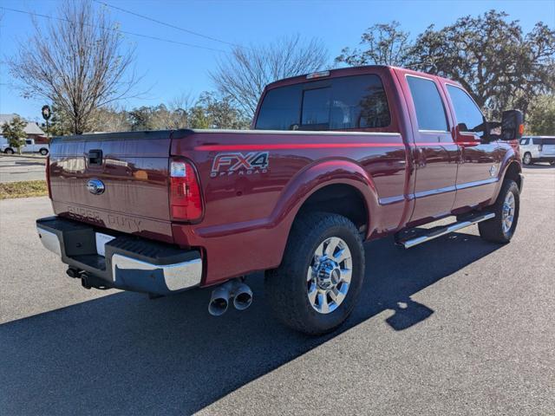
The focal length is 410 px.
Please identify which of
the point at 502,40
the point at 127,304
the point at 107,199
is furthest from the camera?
the point at 502,40

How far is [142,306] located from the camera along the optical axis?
3.69 meters

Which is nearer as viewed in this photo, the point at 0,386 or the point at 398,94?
the point at 0,386

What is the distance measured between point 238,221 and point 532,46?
37.0 metres

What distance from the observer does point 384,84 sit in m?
3.78

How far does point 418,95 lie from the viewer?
4.09 m

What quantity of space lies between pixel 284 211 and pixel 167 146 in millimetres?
842

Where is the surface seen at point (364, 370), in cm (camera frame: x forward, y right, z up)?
(263, 55, -103)

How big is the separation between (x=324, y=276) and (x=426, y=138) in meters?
1.84

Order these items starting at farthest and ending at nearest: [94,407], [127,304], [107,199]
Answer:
[127,304] > [107,199] > [94,407]

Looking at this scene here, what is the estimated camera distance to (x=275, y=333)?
315 centimetres

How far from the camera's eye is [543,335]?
3068 mm

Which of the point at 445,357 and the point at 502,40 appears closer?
the point at 445,357

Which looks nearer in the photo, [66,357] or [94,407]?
[94,407]

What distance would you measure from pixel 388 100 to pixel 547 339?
229 cm

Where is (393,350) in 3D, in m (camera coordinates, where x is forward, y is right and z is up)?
(2.86, 0.80, -0.99)

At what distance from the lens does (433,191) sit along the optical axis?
13.5 feet

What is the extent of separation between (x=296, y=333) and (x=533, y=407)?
5.04ft

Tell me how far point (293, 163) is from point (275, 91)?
232cm

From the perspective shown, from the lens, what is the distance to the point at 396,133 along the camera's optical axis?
3693 millimetres

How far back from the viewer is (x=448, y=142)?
431 cm

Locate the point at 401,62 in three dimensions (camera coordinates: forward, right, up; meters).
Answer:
(30.86, 9.20, 10.82)

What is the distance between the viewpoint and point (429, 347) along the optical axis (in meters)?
2.91
